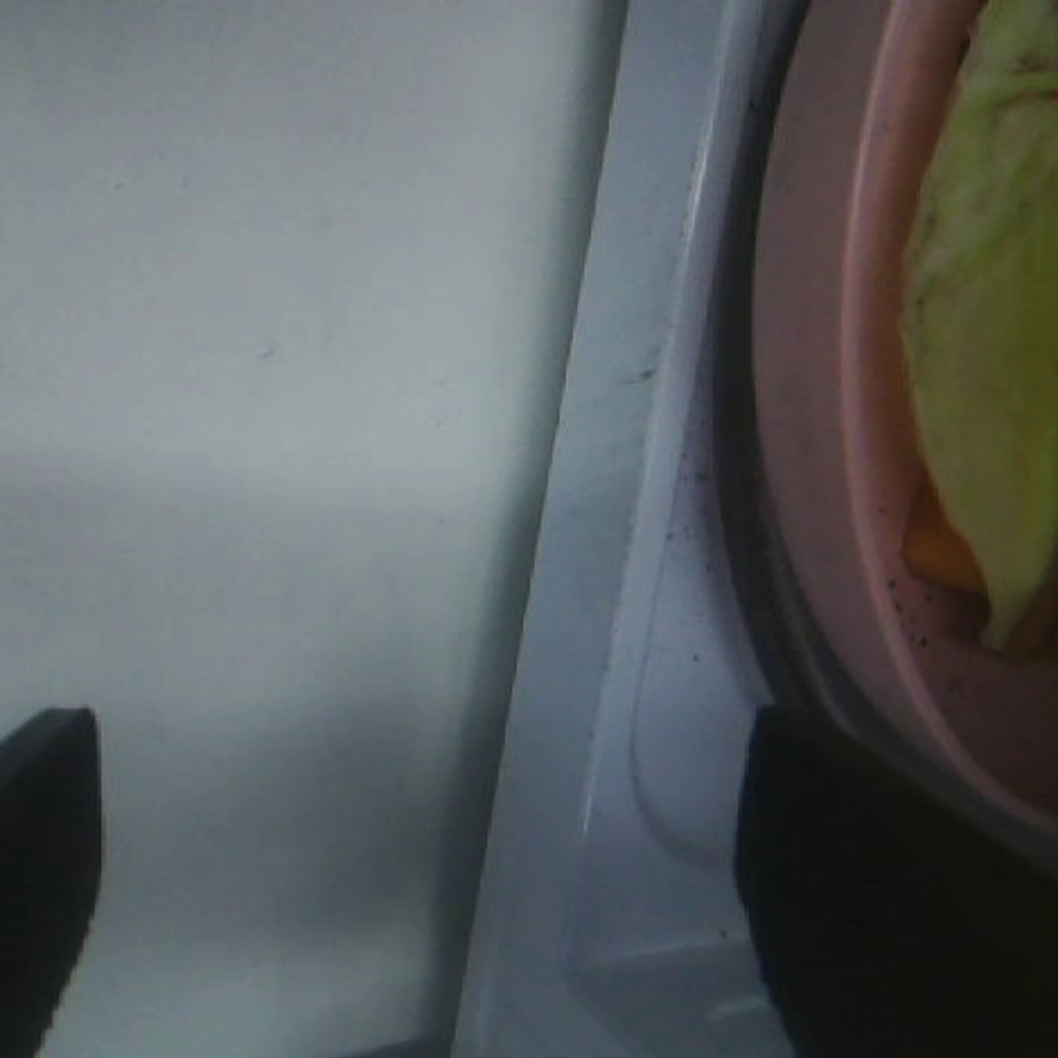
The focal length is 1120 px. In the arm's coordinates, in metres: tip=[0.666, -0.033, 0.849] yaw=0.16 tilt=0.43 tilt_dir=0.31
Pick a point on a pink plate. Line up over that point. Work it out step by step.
Pink plate: at (1045, 738)
Where the gripper would land: (187, 515)
Error right in the image ~ 0.137 m
Error up in the image ~ -0.037 m
Image right, in the arm's axes = (cos(yaw), sin(yaw)) = (cos(0.16), sin(0.16)) = (0.987, 0.159)
Image up, in the arm's axes = (-sin(yaw), cos(yaw)) = (-0.159, 0.987)
Move = error right * image right + error up * image up = 0.137 * (0.987, 0.159) + (-0.037) * (-0.159, 0.987) = (0.141, -0.015) m
Goal = tip + move = (0.666, -0.033) + (0.141, -0.015) = (0.807, -0.048) m
Distance to move = sqrt(0.141**2 + (-0.015)**2) = 0.142 m
Lined up already (within 0.02 m)? 0.142 >= 0.02, so no
